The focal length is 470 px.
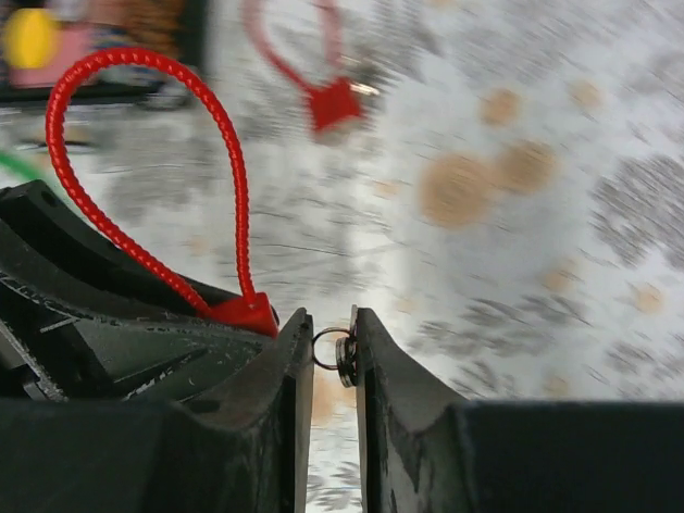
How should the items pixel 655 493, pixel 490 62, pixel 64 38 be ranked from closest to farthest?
pixel 655 493 < pixel 490 62 < pixel 64 38

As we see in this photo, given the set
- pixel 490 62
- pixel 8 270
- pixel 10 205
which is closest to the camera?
pixel 8 270

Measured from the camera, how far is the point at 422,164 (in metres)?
0.298

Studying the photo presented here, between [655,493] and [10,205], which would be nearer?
[655,493]

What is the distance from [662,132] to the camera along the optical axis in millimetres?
250

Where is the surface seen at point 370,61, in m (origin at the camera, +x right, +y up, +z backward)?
(0.018, 0.128, -0.310)

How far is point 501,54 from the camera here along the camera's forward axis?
0.280 m

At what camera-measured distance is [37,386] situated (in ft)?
0.523

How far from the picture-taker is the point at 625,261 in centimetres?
25.7

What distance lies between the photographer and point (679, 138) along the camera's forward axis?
0.812ft

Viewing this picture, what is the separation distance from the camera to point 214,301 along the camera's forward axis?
0.206 meters

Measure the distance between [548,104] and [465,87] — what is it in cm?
4.9

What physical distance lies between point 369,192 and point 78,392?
0.671 feet

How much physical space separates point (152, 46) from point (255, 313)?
23.7 centimetres

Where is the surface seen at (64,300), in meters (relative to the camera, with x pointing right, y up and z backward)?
(-0.094, -0.015, -0.156)

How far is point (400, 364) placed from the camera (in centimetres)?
9.8

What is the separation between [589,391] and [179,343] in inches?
8.78

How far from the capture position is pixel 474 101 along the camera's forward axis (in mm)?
286

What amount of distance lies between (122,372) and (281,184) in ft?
0.622

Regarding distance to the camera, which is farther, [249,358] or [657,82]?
[657,82]

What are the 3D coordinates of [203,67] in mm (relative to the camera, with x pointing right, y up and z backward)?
(-103, 141, -350)

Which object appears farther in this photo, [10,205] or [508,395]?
[508,395]

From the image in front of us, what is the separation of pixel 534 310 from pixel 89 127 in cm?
38.2
